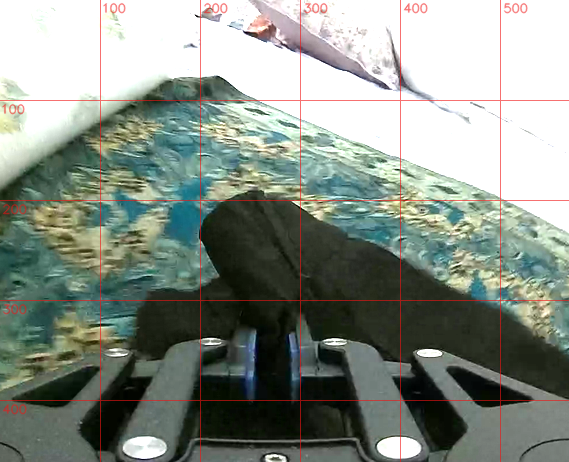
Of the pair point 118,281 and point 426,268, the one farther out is point 426,268.
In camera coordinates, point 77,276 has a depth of 243 mm.
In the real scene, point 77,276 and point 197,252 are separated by 85 mm, point to point.
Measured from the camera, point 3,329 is 193 mm away.
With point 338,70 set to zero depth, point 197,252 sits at -621 mm.
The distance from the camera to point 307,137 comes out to 519 mm.
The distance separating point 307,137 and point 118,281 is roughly 331 mm.
